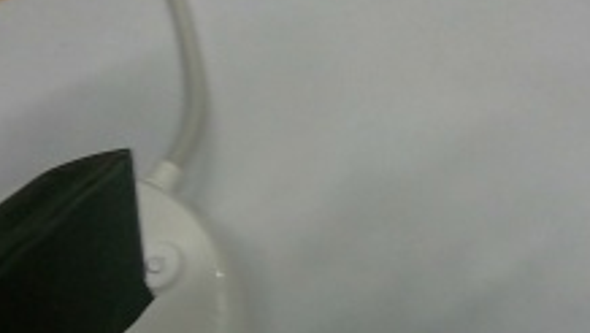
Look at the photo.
depth of the white worktop located at <553, 71>
(in inches) Round it.
10
Which object has the greater depth, the spot at <25, 180> or the spot at <309, 291>?
spot at <25, 180>
Depth estimate for the spot at <396, 291>, please. (in inches) Round it.
8
Which has the larger depth value, the spot at <74, 109> or the spot at <566, 220>?
spot at <74, 109>
Give me the depth of the spot at <288, 185>. (in inches) Round it.
9
Can you tell how far the spot at <255, 253> is from the camera? (in inches) Round it.
9
How far is the spot at <309, 291> to the white worktop located at <553, 71>? (in inches) Round it.
6
